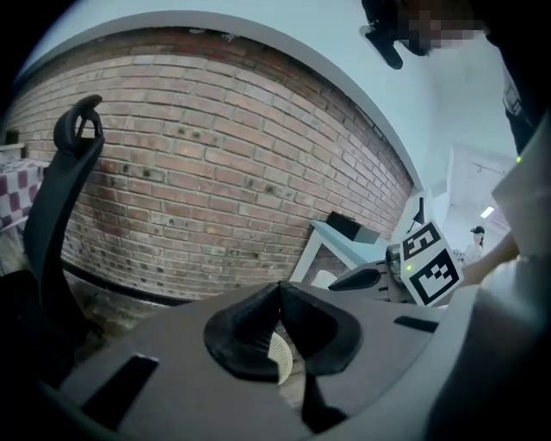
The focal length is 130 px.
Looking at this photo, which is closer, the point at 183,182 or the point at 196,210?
the point at 183,182

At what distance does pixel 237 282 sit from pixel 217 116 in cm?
79.5

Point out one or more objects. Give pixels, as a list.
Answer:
- bin [281,355]

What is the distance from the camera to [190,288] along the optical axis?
0.601 m

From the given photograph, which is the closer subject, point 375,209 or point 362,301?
point 362,301

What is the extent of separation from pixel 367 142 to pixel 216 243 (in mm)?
998

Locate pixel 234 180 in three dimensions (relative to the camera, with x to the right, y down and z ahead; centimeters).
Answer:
(-16.6, -15.1, 48.7)

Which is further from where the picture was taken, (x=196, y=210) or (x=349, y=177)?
(x=349, y=177)

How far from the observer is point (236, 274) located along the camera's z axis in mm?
661

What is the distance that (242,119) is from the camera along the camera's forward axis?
0.409 m

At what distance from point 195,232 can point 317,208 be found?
0.598 meters

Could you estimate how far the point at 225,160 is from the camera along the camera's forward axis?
0.449 m

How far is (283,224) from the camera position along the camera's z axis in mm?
640

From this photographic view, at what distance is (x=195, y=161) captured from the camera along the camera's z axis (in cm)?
41.3

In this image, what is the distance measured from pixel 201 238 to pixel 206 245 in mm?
40

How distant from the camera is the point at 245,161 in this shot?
0.474 metres

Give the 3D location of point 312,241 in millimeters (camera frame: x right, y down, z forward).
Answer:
(194, 124, 685)

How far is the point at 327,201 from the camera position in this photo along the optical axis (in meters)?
0.678
